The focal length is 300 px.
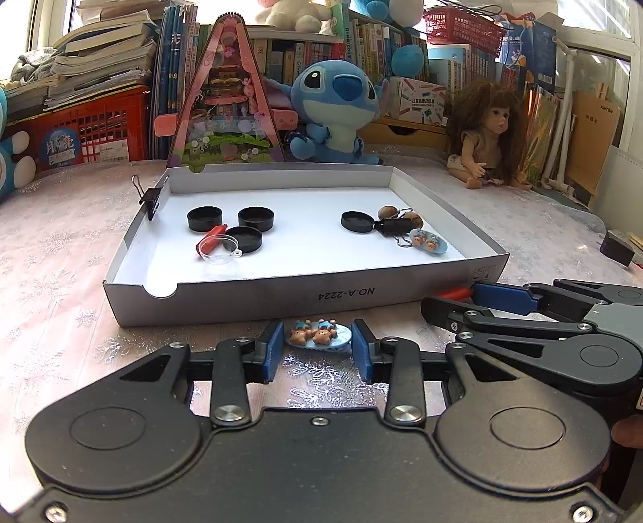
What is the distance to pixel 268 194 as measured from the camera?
13.73 inches

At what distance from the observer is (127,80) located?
352 millimetres

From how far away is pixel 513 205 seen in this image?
45.3 cm

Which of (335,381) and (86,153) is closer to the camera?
(335,381)

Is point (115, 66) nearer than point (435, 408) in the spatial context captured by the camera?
No

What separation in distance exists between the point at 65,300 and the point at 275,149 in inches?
14.14

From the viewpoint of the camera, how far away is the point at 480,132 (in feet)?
1.729

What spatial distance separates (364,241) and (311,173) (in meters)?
0.141

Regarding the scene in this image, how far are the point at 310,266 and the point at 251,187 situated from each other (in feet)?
0.555

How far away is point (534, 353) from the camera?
93mm

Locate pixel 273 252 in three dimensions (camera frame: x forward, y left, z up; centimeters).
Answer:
(24.7, 3.8, 0.1)

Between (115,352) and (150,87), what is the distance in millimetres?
481

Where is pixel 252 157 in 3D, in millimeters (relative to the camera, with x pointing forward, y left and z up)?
(434, 103, 146)

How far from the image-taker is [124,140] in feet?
1.372

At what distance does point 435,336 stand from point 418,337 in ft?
0.041

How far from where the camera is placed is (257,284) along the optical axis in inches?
6.23

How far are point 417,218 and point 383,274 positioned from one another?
0.146m

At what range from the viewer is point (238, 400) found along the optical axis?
0.213 ft

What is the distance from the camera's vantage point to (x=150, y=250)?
0.220 meters

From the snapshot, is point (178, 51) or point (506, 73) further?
point (506, 73)

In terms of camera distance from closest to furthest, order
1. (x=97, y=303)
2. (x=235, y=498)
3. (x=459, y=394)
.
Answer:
(x=235, y=498) < (x=459, y=394) < (x=97, y=303)

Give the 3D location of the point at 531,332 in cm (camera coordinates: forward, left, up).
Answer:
(10.7, -9.5, -3.5)

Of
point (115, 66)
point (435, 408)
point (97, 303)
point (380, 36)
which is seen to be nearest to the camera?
point (435, 408)
